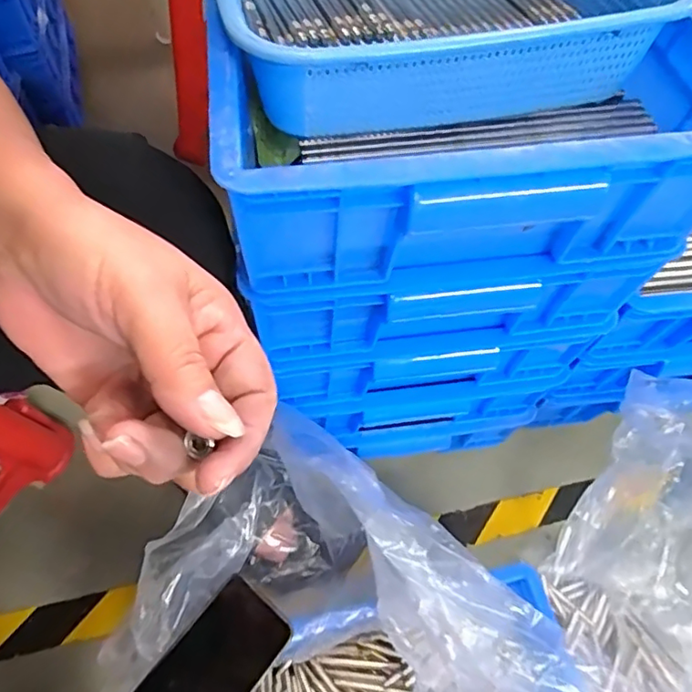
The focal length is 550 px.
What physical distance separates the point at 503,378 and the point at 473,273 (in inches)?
8.10

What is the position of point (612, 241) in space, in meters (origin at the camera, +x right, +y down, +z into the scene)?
(0.174, -0.071, 0.369)

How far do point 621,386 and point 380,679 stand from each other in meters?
0.41

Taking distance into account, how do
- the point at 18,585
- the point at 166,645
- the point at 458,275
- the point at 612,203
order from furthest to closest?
the point at 18,585
the point at 166,645
the point at 458,275
the point at 612,203

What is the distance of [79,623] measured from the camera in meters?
0.63

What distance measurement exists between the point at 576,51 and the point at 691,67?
0.280ft

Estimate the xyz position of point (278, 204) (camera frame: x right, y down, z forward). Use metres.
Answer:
(-0.035, -0.073, 0.275)

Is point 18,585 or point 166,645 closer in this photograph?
point 166,645

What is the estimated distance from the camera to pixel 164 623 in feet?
1.70

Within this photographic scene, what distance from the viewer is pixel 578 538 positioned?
638 millimetres

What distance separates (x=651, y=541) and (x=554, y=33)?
1.798ft

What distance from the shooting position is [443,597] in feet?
1.25

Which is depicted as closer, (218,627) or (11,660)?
(11,660)

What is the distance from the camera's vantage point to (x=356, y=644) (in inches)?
23.92

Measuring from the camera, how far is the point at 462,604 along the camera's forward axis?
1.251 feet

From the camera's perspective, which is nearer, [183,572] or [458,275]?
[458,275]

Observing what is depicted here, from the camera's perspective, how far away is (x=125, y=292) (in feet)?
0.62

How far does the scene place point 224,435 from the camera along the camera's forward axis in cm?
19.4

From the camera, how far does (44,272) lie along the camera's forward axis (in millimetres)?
193

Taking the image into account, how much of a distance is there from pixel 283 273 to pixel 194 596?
0.36 meters

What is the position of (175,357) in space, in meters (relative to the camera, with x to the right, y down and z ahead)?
(-0.060, 0.003, 0.191)

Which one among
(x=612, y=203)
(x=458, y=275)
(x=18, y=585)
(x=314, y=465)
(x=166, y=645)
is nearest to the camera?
(x=612, y=203)

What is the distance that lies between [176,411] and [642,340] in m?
0.51
